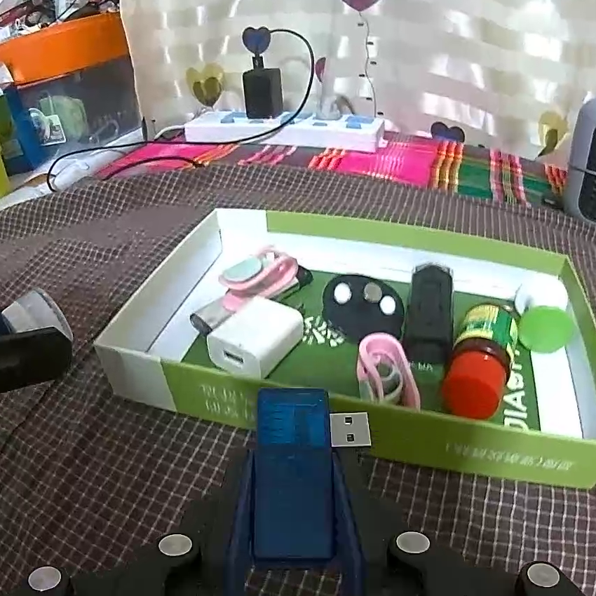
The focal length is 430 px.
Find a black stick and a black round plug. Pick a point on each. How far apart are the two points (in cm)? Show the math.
Black stick: at (431, 307), depth ≈ 21.6 cm
Black round plug: at (364, 301), depth ≈ 22.6 cm
Gap across the image ≈ 3.4 cm
Depth gap = 22.6 − 21.6 = 1.0 cm
Distance = √(gap across the image² + depth gap²) = √(3.4² + 1.0²) = 3.5 cm
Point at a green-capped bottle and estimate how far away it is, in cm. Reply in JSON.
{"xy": [547, 324], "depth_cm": 20.2}
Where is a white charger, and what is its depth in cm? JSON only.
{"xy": [254, 335], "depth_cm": 20.6}
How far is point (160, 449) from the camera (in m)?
0.19
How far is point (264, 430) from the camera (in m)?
0.12
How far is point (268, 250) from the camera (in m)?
0.24
